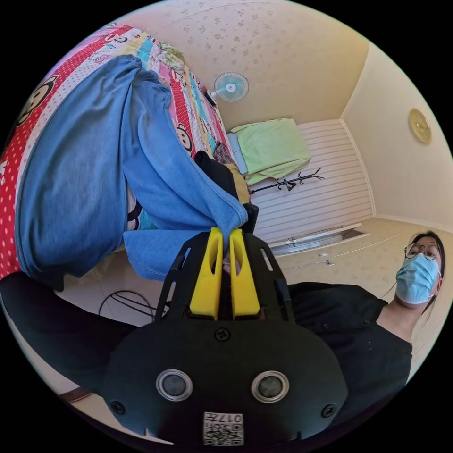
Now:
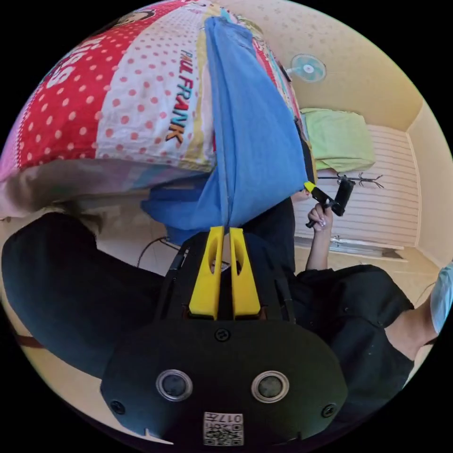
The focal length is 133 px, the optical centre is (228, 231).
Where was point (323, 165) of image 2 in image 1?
[261, 177]
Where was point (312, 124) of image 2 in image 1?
[244, 141]
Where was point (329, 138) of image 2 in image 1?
[261, 150]
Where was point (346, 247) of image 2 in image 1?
[303, 245]
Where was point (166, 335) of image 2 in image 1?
on the gripper
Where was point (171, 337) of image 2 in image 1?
on the gripper
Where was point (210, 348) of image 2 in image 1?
on the gripper
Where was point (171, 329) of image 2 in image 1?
on the gripper
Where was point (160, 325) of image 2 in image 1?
on the gripper
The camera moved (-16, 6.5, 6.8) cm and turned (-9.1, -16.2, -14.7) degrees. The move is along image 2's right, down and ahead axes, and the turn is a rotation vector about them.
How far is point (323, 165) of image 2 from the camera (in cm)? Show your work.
In image 1: (261, 177)
Lens distortion: too large to triangulate
Depth by eye ≈ 183.2 cm
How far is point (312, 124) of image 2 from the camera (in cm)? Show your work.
In image 1: (244, 141)
Lens distortion: too large to triangulate
Depth by eye ≈ 155.2 cm
